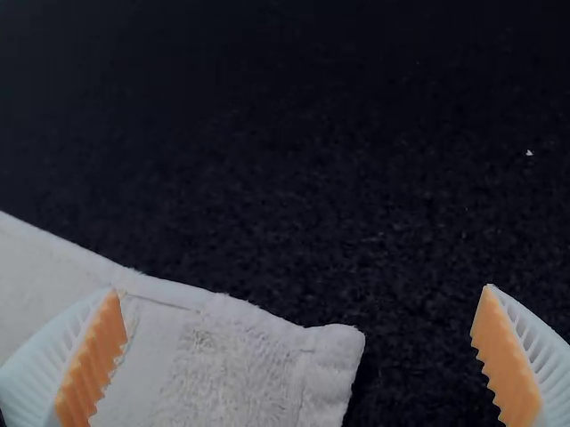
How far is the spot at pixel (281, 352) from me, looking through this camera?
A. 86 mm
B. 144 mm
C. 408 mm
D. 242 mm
B
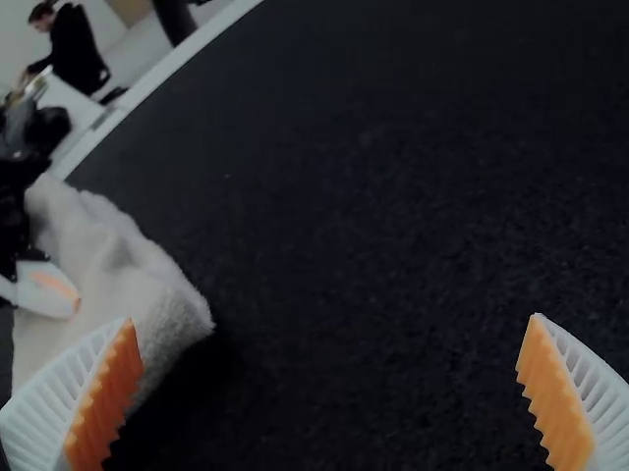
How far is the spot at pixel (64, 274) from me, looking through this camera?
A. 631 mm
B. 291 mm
B
